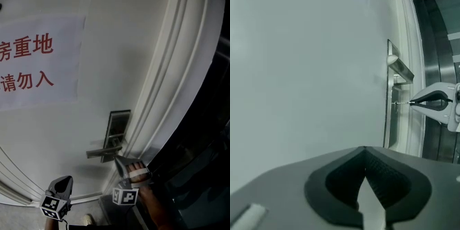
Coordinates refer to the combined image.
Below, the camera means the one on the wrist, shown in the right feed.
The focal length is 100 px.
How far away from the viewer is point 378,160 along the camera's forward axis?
8.5cm

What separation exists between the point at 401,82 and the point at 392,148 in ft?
0.649

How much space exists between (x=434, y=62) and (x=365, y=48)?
53.3cm

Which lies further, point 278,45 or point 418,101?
point 418,101

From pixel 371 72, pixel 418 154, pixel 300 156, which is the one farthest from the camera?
pixel 418 154

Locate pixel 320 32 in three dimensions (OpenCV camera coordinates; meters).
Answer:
(-0.044, -0.127, 0.134)

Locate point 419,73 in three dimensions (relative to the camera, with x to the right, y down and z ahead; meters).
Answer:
(0.280, -0.149, 0.306)

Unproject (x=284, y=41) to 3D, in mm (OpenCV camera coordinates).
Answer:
(-84, -91, 109)

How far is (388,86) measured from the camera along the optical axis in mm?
254

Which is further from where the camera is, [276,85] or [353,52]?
[353,52]

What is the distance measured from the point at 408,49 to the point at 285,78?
390 millimetres

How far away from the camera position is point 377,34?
215 mm

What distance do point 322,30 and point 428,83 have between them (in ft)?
1.981

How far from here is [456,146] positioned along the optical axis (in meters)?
0.407

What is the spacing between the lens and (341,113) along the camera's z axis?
0.584 ft

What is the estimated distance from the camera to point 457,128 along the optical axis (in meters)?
0.138

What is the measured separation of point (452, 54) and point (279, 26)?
0.876 m

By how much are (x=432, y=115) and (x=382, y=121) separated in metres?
0.124

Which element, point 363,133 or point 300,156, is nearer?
point 300,156

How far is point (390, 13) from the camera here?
0.248 m

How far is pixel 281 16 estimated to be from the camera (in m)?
0.096

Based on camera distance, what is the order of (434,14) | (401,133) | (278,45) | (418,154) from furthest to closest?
(434,14), (418,154), (401,133), (278,45)

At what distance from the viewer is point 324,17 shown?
130mm
